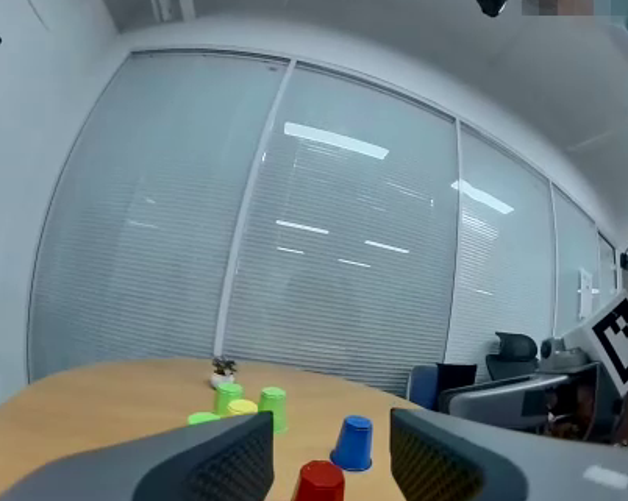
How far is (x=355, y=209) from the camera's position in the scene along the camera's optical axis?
44.31 inches

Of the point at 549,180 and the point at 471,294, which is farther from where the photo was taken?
the point at 549,180

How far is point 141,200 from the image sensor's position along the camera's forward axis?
0.988 meters

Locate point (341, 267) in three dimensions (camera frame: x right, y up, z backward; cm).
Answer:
(12.1, -7.5, -105.0)

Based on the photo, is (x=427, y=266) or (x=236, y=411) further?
(x=427, y=266)

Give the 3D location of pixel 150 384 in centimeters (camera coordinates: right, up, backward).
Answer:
(-41.4, -30.8, -46.5)

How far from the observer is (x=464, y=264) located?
3.794ft

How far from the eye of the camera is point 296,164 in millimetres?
1135

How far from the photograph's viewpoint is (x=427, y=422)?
0.066m

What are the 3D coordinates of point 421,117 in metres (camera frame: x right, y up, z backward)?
(0.644, 0.866, -1.352)

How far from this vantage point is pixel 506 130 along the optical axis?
1560mm

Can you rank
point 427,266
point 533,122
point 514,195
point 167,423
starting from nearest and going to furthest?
point 167,423 < point 427,266 < point 514,195 < point 533,122

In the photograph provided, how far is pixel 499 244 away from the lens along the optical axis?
1242mm

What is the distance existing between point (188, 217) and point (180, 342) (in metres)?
0.533

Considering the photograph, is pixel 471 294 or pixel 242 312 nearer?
pixel 242 312

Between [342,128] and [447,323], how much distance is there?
1.173 meters

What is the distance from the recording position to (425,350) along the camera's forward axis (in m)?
1.015

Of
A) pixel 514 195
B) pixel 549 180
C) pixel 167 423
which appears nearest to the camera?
pixel 167 423

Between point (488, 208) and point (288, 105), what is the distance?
132.4 cm

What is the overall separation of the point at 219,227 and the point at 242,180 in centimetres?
24.1

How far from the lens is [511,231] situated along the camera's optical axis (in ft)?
4.236

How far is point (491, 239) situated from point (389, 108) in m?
1.009

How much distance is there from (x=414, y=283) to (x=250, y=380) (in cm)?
85.8
